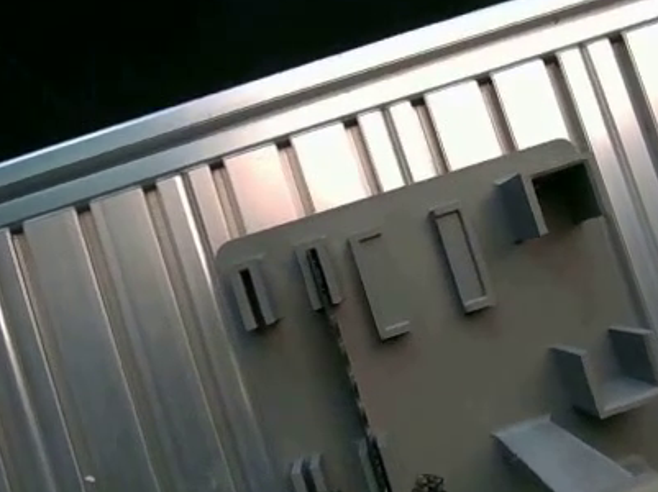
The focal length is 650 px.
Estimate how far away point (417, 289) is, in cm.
35.4
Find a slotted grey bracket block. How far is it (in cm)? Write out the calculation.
Location: (611, 386)
Opposite edges: (566, 387), (654, 358)
Apparent size = sqrt((654 - 566)^2 + (387 - 358)^2) = 93 px
Physical size: about 4.5 cm
Distance from the camera = focal length * physical size / apparent size = 650 * 4.5 / 93 = 31.5 cm
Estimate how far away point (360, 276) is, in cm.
34.7
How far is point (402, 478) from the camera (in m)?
0.348
